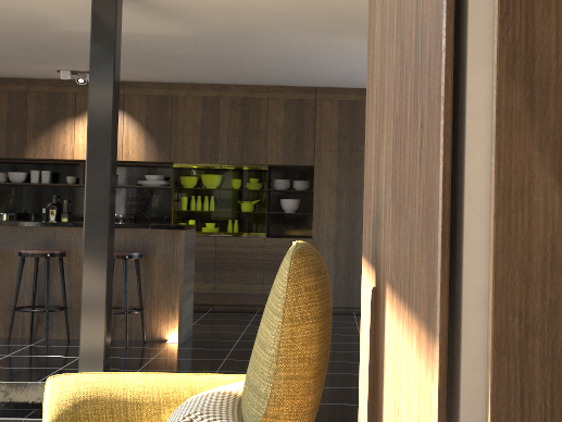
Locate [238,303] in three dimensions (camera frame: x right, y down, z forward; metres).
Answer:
(-0.50, 1.10, 11.63)

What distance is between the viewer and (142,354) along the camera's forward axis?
7974 millimetres

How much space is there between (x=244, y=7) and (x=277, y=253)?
4879mm

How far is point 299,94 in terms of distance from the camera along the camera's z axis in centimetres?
1159

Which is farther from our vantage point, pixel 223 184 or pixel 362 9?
pixel 223 184

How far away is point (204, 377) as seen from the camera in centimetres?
300

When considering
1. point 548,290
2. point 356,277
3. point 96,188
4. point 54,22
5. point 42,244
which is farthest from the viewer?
point 356,277

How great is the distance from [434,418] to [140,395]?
1.86 meters

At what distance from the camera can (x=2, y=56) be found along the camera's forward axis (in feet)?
33.0

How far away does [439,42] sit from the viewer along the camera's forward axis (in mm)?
1212

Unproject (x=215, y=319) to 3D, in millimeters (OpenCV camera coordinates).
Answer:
(-696, 1165, 10561)

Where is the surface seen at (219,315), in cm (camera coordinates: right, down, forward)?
(-68, 117, 1089)

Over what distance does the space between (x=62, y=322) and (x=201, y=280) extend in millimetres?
3019

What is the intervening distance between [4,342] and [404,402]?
294 inches

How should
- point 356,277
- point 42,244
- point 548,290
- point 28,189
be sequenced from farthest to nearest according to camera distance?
point 28,189 → point 356,277 → point 42,244 → point 548,290

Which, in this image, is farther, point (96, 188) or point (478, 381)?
point (96, 188)

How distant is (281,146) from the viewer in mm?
11599

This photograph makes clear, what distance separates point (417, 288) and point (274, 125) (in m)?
10.2

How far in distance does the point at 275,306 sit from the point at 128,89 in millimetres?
9638

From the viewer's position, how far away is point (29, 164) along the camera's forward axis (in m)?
12.5

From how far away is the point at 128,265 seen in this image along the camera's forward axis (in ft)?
28.8

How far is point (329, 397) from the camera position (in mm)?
6203

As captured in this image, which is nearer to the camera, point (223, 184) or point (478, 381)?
point (478, 381)
